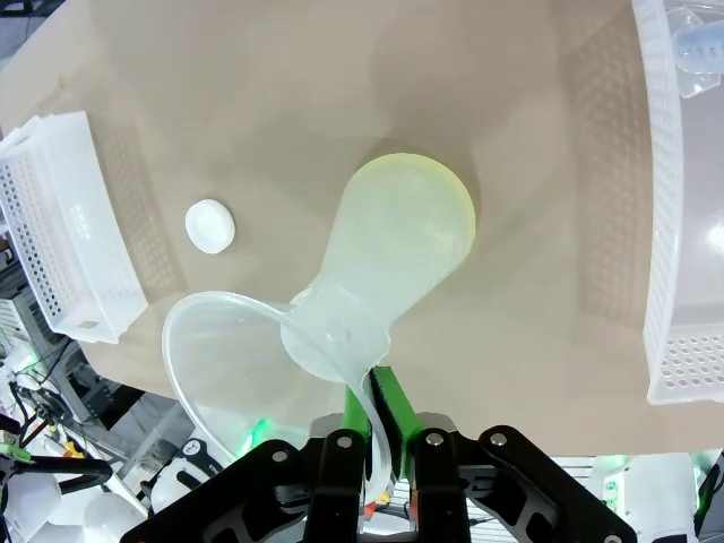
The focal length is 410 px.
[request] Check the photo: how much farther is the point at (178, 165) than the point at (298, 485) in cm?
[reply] about 27.7 cm
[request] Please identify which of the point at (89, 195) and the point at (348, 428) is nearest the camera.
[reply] the point at (348, 428)
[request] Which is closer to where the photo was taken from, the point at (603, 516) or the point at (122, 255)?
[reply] the point at (603, 516)
